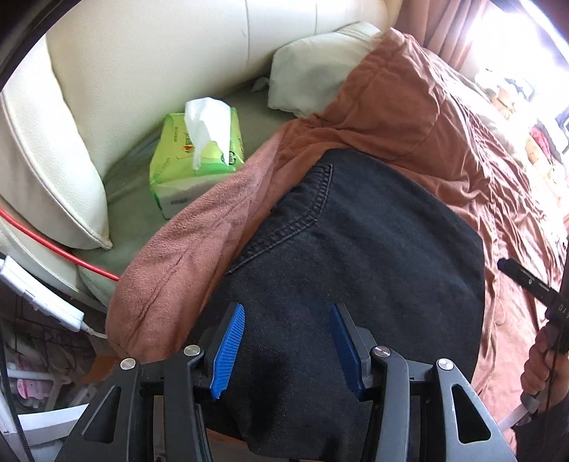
- How far from the camera would you say point (364, 264) is? Use centimeters. No need to be exact.
- 17 cm.
- How far from the camera would you say point (309, 117) is? Use centimeters. No need to be exact.
- 31 cm.
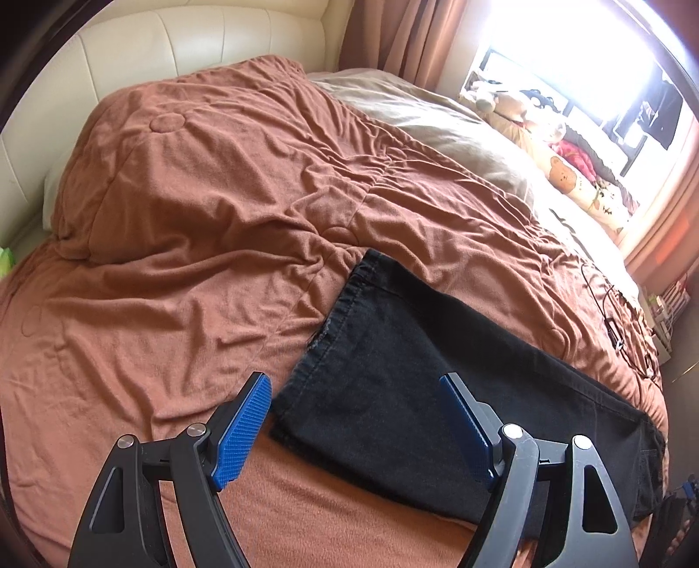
- How far from the camera would you say point (414, 349) is? Use centimeters. No need to be exact.
- 29 cm.
- How far from the camera would you say point (313, 378) is? Use centimeters. No need to be exact.
- 24 cm.
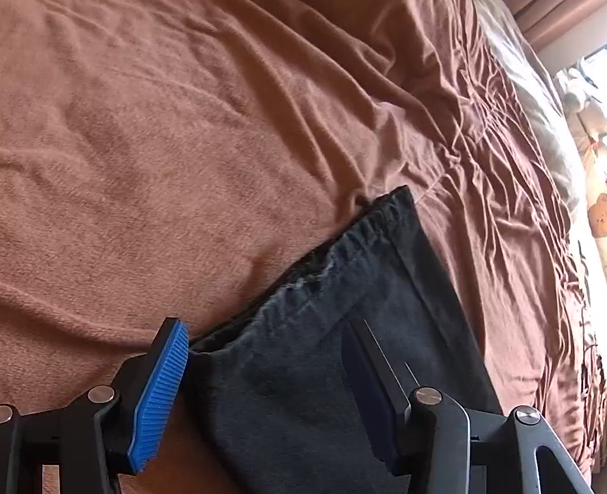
- How far from the camera would you say point (255, 306) is? Use centimeters. No need to be exact.
- 18 cm.
- How far from the camera would you say point (87, 3) is? Use centimeters. No need to be exact.
- 17 cm.
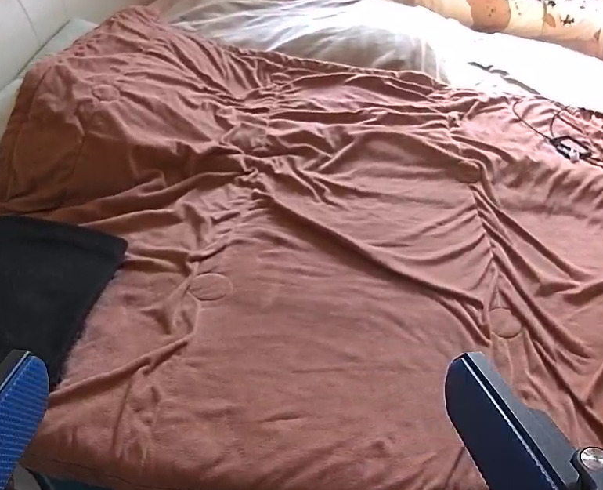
- How far from the camera would you say point (137, 275) is? Use centimeters. No need to be exact.
- 60 cm.
- How far from the camera would you say point (448, 488) is? Use centimeters. No need to be exact.
- 41 cm.
